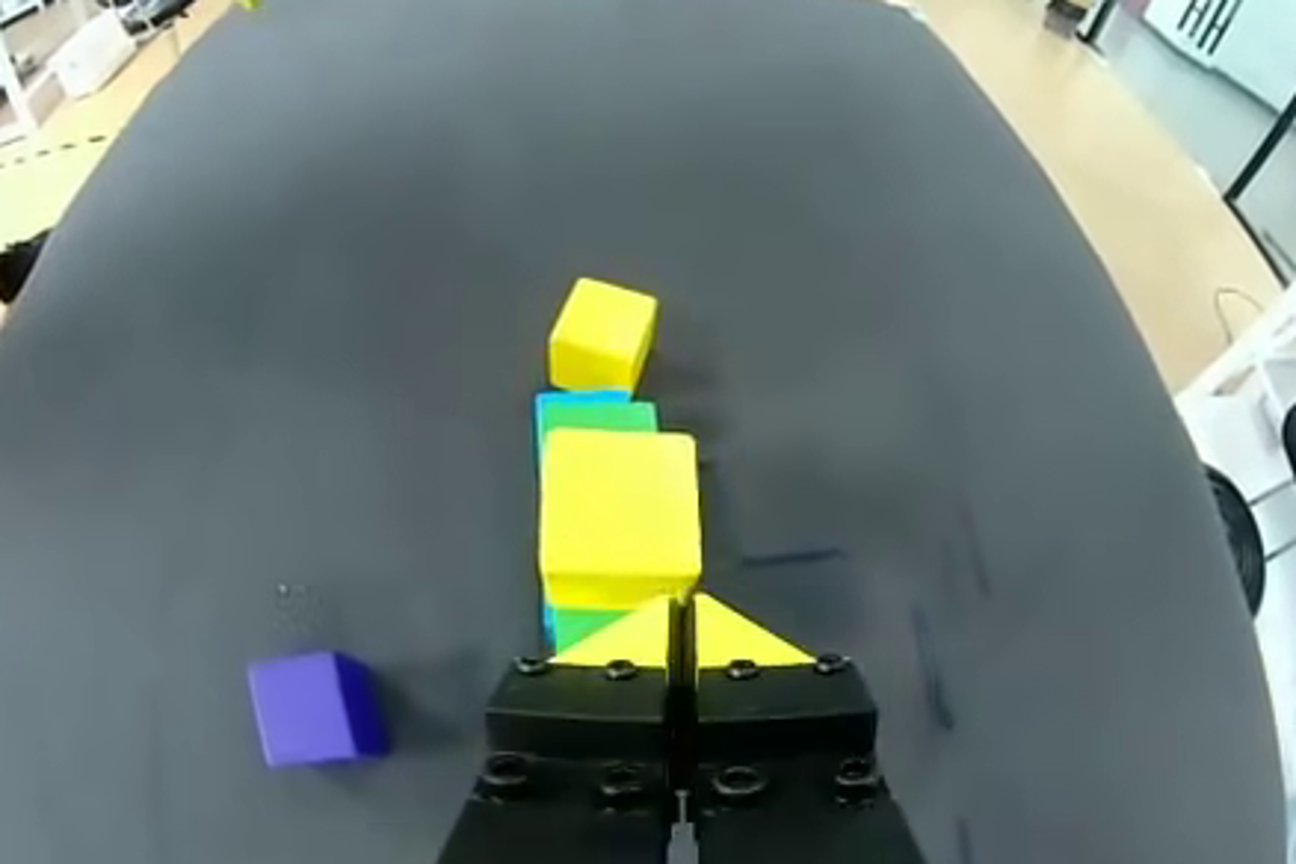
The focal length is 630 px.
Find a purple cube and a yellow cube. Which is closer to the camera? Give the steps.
Purple cube: at (315, 699), depth ≈ 12.6 cm
Yellow cube: at (599, 344), depth ≈ 20.8 cm
Comparison: 12.6 < 20.8
Answer: purple cube
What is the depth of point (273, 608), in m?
0.161
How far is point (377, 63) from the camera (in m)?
0.334
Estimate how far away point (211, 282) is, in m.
0.222
